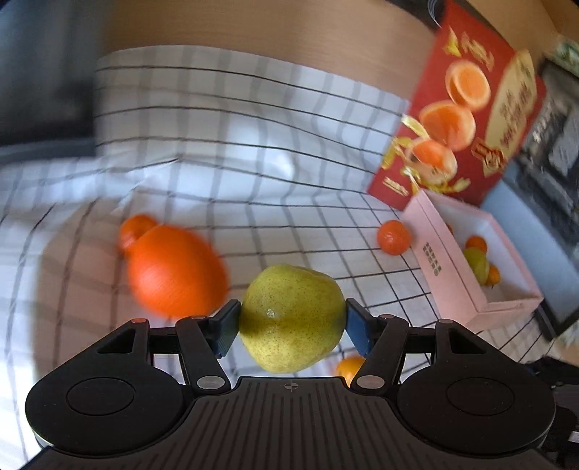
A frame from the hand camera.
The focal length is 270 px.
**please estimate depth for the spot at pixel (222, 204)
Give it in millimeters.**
The camera is 300 mm from the spot at pixel (222, 204).

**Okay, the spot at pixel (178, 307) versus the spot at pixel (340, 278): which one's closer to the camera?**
the spot at pixel (178, 307)

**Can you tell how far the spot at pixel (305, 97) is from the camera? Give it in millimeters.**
I'd say 337 mm.

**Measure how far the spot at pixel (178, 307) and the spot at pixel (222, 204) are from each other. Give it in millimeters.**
It comes to 155 mm.

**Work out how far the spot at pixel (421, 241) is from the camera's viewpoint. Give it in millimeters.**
Around 340 mm.

